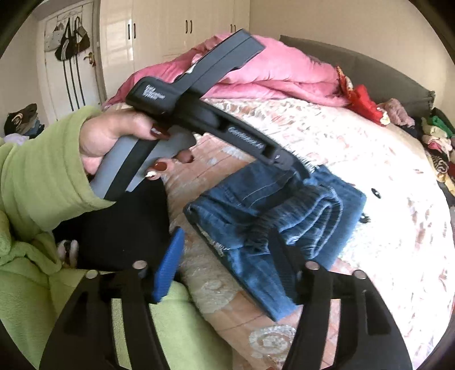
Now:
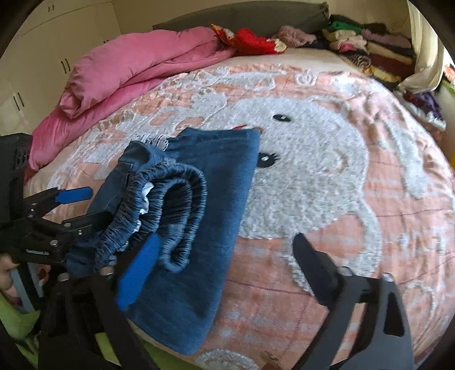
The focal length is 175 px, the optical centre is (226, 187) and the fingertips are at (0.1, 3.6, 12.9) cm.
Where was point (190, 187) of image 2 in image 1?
[330, 212]
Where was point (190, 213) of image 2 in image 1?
[325, 227]
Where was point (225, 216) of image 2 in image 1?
[339, 240]
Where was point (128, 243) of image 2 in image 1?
[291, 226]
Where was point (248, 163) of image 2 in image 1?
[358, 215]
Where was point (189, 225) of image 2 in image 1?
[325, 235]
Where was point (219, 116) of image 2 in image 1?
[339, 166]
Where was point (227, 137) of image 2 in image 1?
[350, 190]
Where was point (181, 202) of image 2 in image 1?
[323, 218]
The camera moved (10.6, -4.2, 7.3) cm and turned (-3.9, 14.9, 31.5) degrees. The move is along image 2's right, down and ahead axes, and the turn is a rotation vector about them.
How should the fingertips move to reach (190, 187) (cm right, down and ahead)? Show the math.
In image 1: (330, 212)
Lens distortion: too large to triangulate
Depth by eye ~ 13.8 cm
Right of the camera = (x - centre x) * depth / focal length = (190 - 226) * 13.8 / 175 = -2.8 cm
Down from the camera = (y - centre y) * depth / focal length = (187 - 187) * 13.8 / 175 = 0.0 cm
Offset = (right, down, depth) - fingertips = (-2.8, 0.0, 13.8) - (0.1, 3.6, 12.9) = (-2.9, -3.6, 0.9) cm
Between the fingers? no
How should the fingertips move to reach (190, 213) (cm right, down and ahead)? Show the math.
In image 1: (325, 227)
Lens distortion: too large to triangulate
Depth by eye ~ 13.4 cm
Right of the camera = (x - centre x) * depth / focal length = (190 - 226) * 13.4 / 175 = -2.8 cm
Down from the camera = (y - centre y) * depth / focal length = (213 - 187) * 13.4 / 175 = 2.0 cm
Offset = (right, down, depth) - fingertips = (-2.8, 2.0, 13.4) - (0.1, 3.6, 12.9) = (-2.9, -1.6, 0.5) cm
Between the fingers? maybe
